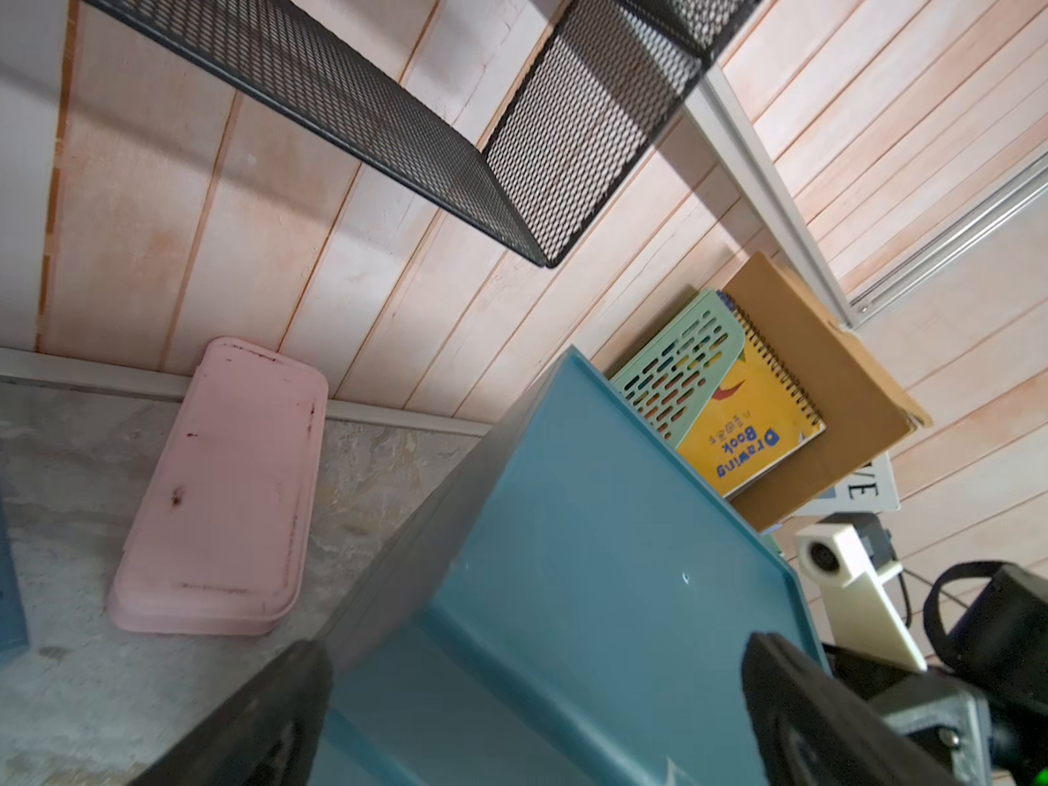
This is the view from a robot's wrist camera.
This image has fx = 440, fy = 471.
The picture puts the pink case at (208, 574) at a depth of 0.247 metres.
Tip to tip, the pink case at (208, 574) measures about 0.194 metres.
